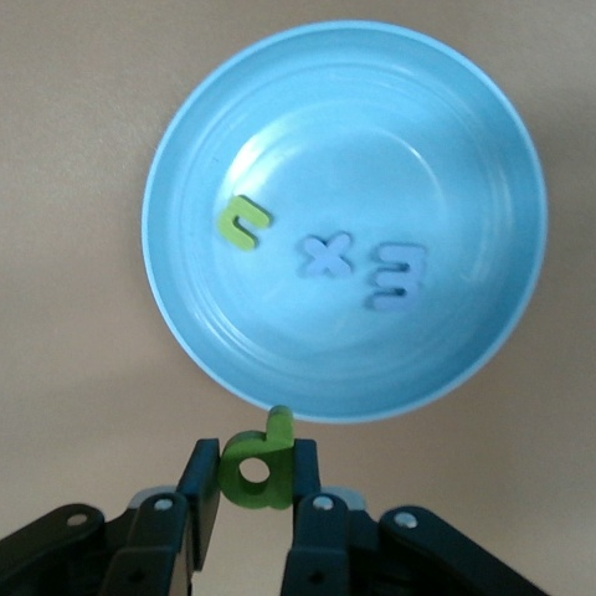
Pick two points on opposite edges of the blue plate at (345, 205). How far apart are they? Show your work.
Real span ≈ 19.7 cm
Edge pixels: (143, 221), (545, 221)
Span in pixels = 545 − 143 = 402 px
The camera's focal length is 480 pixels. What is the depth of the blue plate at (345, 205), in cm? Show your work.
Distance = focal length × real span ÷ span in pixels = 480 × 19.7 ÷ 402 = 23.5 cm
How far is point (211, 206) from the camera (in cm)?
25.5
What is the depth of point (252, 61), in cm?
21.9
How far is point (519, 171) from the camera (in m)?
0.231
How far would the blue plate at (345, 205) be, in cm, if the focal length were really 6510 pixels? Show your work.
Distance = focal length × real span ÷ span in pixels = 6510 × 19.7 ÷ 402 = 319.0 cm
